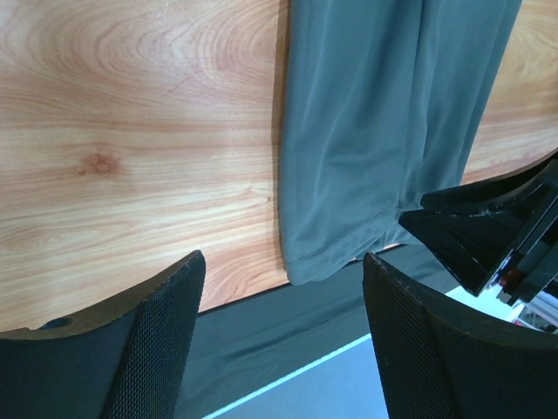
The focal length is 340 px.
camera to the spot at pixel (139,131) distance pls
I need it in centimeters. Round it. Tell me briefly.
It's 16 cm away.

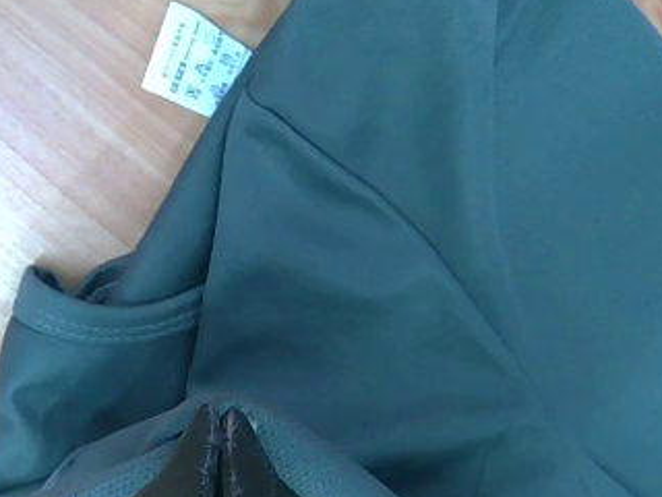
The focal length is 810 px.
camera to the spot at pixel (429,40) distance pls
I need it in centimeters. Round it. Tell me briefly.
It's 22 cm away.

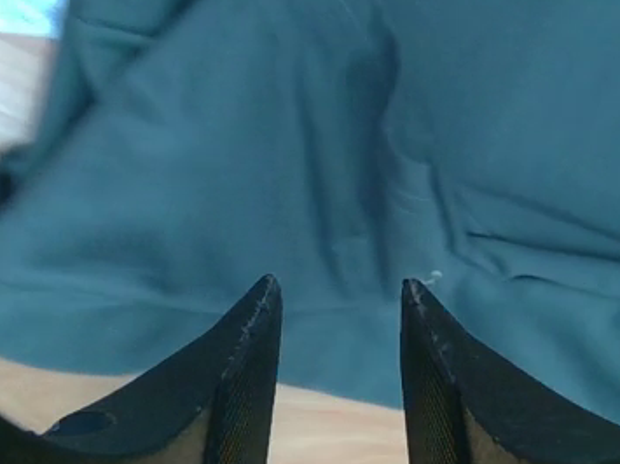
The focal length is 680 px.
camera to the spot at pixel (339,398) distance pls
I need it in centimeters. Round it. Tell me briefly.
It's 32 cm away.

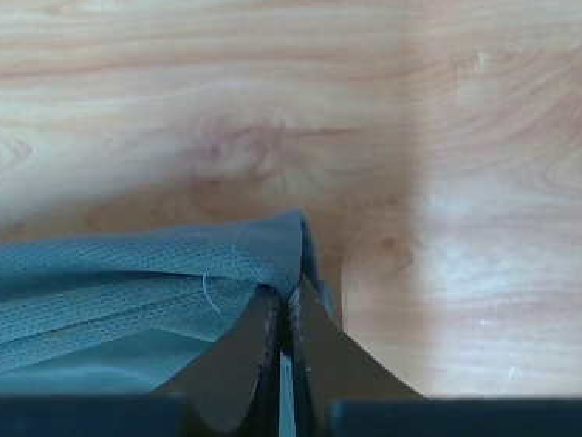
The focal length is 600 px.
camera to the spot at pixel (472,388) distance pls
I need it in centimeters. Round it. Tell me briefly.
It's 19 cm away.

